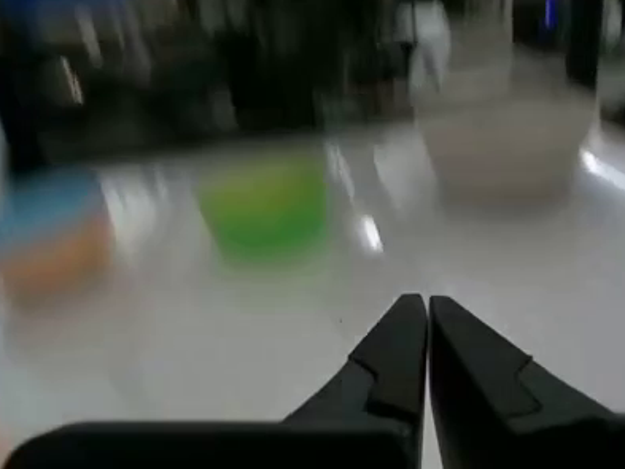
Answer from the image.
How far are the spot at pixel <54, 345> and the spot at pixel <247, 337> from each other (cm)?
13.9

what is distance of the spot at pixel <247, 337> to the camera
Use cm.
33.2

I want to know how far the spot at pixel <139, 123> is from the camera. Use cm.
80.5

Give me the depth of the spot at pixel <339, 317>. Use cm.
32.9

